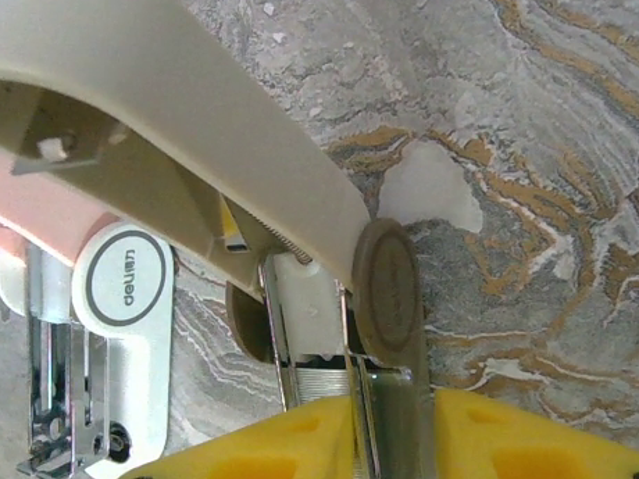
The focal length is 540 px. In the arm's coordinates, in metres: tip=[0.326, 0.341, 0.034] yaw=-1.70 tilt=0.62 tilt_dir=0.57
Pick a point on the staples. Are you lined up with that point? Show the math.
Staples: at (314, 382)
Where the gripper would land, going straight down: (398, 414)
Gap right in the picture ~ -0.014 m
Gap up in the picture ~ 0.005 m
Picture right, in the arm's axes = (cos(yaw), sin(yaw)) = (cos(-1.70), sin(-1.70)) = (-0.129, -0.992)
Picture up, in the arm's axes = (-sin(yaw), cos(yaw)) = (0.992, -0.129)
Move = gap right * picture right + gap up * picture up = -0.014 * (-0.129, -0.992) + 0.005 * (0.992, -0.129) = (0.007, 0.013) m
Target = tip + move = (0.326, 0.341) + (0.007, 0.013) = (0.333, 0.354) m
Distance to move = sqrt(0.007**2 + 0.013**2) = 0.015 m
Lined up (within 0.02 m)? 0.015 < 0.02, so yes
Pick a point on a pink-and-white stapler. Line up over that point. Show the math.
Pink-and-white stapler: at (95, 358)
Where the gripper would land, going straight down: (398, 414)
Gap right in the picture ~ -0.072 m
Gap up in the picture ~ 0.005 m
Picture right, in the arm's axes = (cos(yaw), sin(yaw)) = (cos(-1.70), sin(-1.70)) = (-0.129, -0.992)
Picture up, in the arm's axes = (-sin(yaw), cos(yaw)) = (0.992, -0.129)
Move = gap right * picture right + gap up * picture up = -0.072 * (-0.129, -0.992) + 0.005 * (0.992, -0.129) = (0.014, 0.071) m
Target = tip + move = (0.326, 0.341) + (0.014, 0.071) = (0.340, 0.412) m
Distance to move = sqrt(0.014**2 + 0.071**2) = 0.072 m
Already lined up (within 0.02 m)? 0.072 >= 0.02, so no
